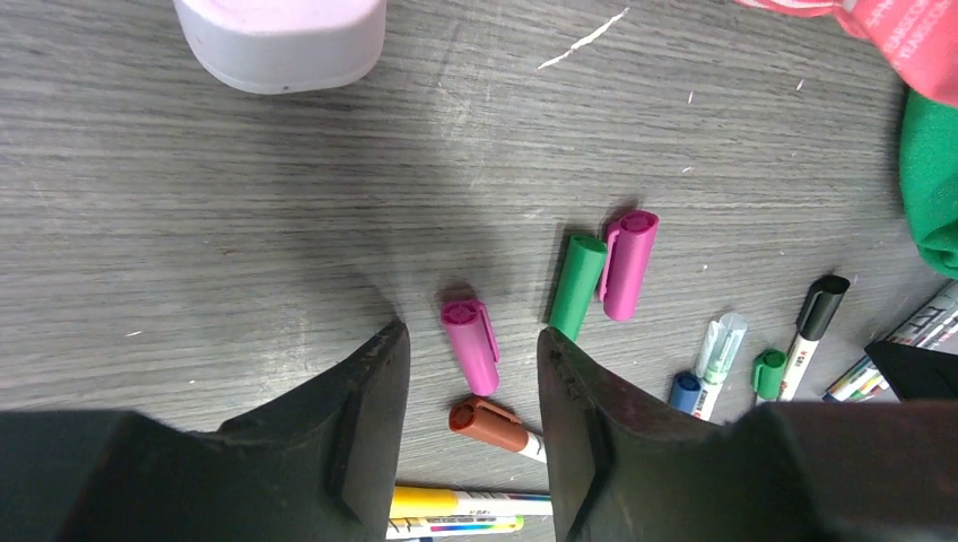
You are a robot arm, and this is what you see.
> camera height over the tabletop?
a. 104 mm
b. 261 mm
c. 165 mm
a
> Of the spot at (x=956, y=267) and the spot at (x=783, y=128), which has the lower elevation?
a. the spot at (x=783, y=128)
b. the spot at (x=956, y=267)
a
